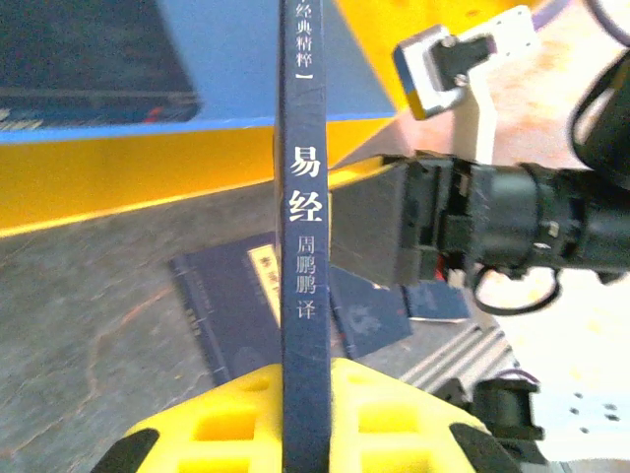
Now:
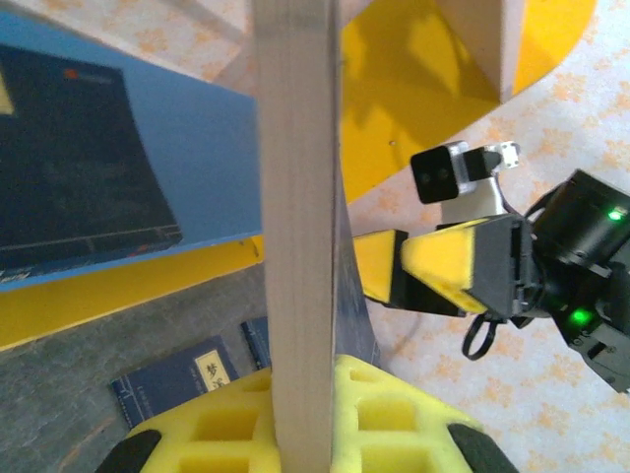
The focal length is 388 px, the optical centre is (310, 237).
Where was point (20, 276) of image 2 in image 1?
[28, 123]
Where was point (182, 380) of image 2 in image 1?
[235, 268]
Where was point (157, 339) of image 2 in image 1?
[214, 229]
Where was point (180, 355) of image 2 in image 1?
[234, 245]
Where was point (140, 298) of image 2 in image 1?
[197, 189]
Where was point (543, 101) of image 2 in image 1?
out of view
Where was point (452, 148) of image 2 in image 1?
moved
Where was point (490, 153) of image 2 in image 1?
moved
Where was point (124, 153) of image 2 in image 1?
[139, 17]
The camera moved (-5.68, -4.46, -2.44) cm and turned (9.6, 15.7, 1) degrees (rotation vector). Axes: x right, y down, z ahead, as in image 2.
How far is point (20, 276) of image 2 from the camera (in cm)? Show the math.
Match in image 1: (28, 123)
Lens distortion: small
With the camera's turn undone = (28, 123) rotated by (-9.6, -15.7, -1) degrees = (-165, 176)
Shift in x = -165 - 20 = -185 px
Pixels from centre = -165 - 310 = -475 px
Depth = (focal length * move right - pixels from centre * move ahead) / shift = (388 * (-5.68) - (-475) * (-2.44)) / (-185) = (-2203.84 - 1159) / (-185) = -3362.84 / (-185) = 18.2 cm
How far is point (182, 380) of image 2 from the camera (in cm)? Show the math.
Match in image 1: (235, 268)
Lens distortion: small
With the camera's turn undone = (235, 268) rotated by (-9.6, -15.7, -1) degrees = (112, 344)
Shift in x = 112 - 182 = -70 px
Pixels from centre = 112 - 310 = -198 px
Depth = (focal length * move right - pixels from centre * move ahead) / shift = (388 * (-5.68) - (-198) * (-2.44)) / (-70) = (-2203.84 - 483.12) / (-70) = -2686.96 / (-70) = 38.4 cm
